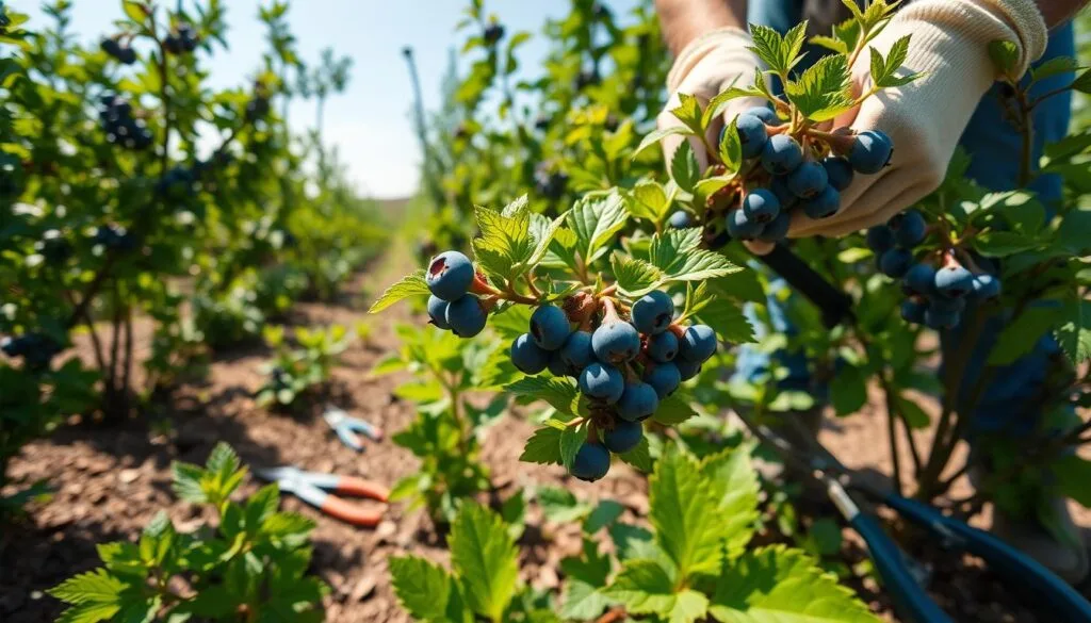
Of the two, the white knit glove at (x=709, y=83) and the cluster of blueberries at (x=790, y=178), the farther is the white knit glove.
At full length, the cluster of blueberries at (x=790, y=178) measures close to 11.0 centimetres.
